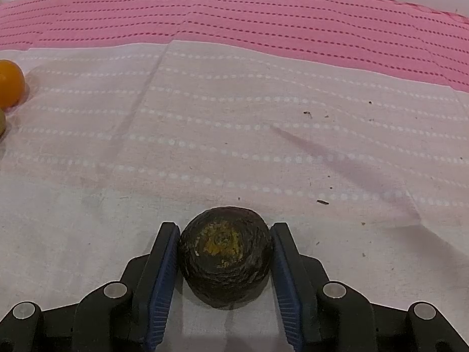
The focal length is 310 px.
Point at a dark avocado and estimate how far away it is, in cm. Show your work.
Location: (224, 247)
Edge pixels: (180, 268), (271, 241)
Size in pixels = √((271 − 180)² + (268 − 241)²) = 95 px
Physical size ≈ 3.4 cm
Distance from the camera = focal length × physical size ÷ size in pixels = 310 × 3.4 ÷ 95 = 11.1 cm
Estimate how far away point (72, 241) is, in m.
0.126
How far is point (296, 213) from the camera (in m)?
0.137
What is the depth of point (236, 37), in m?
0.231
